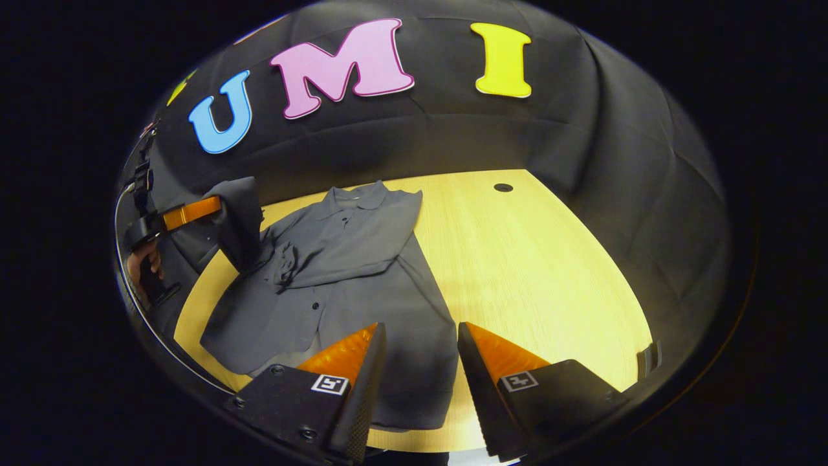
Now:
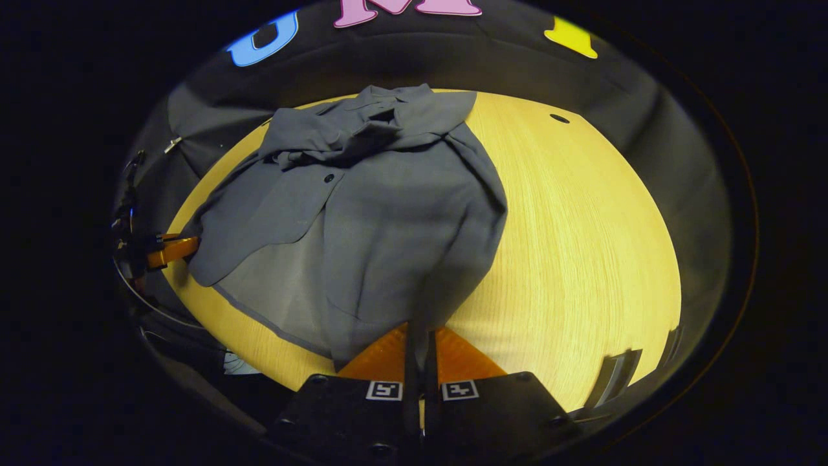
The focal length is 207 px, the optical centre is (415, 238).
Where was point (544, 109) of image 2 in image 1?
[488, 178]
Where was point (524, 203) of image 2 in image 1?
[462, 309]
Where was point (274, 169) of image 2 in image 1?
[269, 291]
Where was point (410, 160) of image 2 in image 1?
[372, 285]
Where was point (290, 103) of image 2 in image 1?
[265, 201]
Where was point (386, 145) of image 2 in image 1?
[353, 272]
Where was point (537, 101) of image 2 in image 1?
[481, 170]
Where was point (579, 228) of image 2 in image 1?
[512, 316]
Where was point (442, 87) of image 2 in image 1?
[394, 178]
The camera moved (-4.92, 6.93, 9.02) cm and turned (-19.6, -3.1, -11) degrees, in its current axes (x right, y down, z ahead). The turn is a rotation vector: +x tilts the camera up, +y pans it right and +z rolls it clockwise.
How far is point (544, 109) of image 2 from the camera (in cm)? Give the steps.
Same point in image 1: (488, 178)
Lens distortion: too large to triangulate
Depth ≈ 36.6 cm
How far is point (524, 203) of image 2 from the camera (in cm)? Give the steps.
Same point in image 1: (462, 309)
Lens distortion: too large to triangulate
Depth ≈ 19.3 cm
